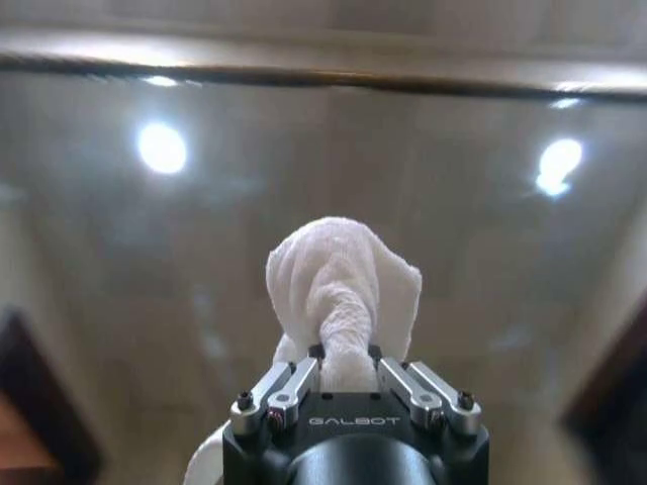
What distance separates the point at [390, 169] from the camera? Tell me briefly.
Its depth is about 3.6 ft.
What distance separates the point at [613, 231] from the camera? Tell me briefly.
Its depth is about 4.2 ft.
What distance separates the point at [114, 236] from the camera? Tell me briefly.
Its depth is about 3.8 ft.
